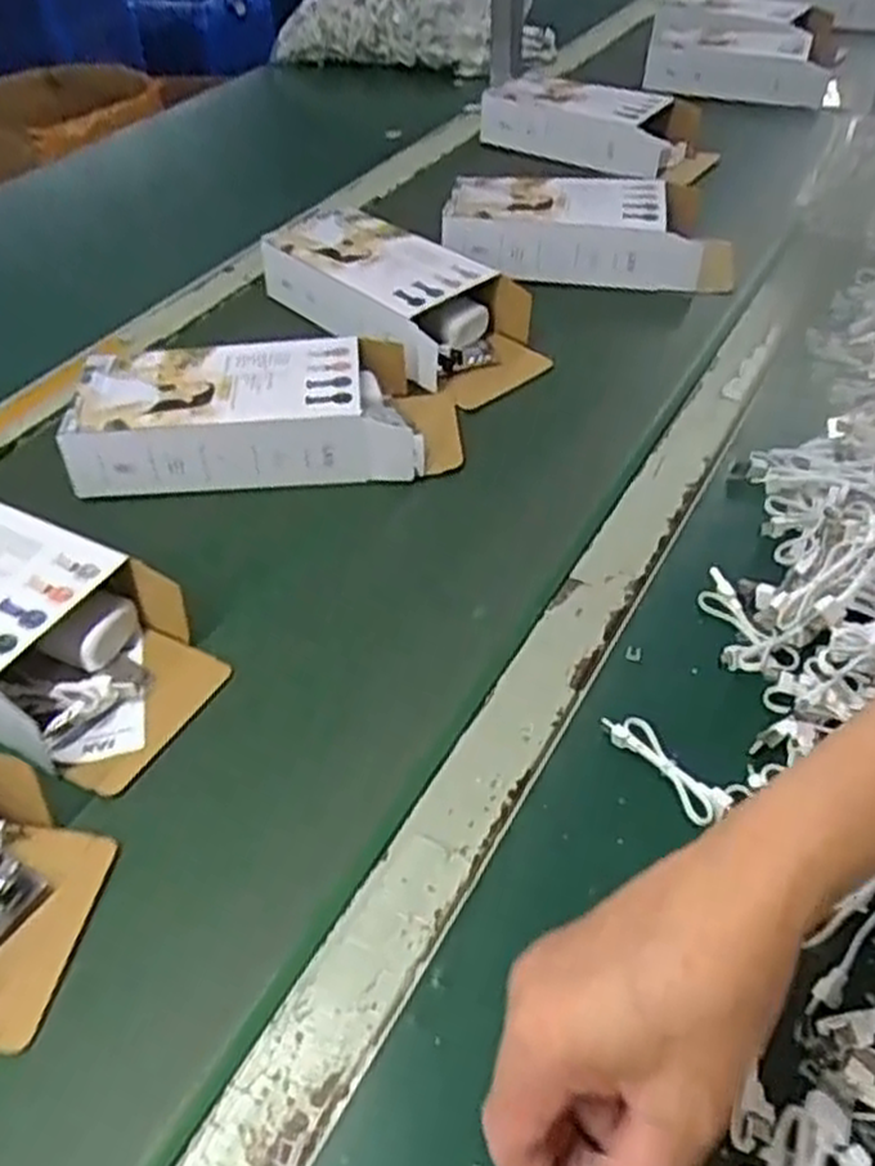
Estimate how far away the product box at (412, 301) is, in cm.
74.2
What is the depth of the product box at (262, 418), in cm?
63.2
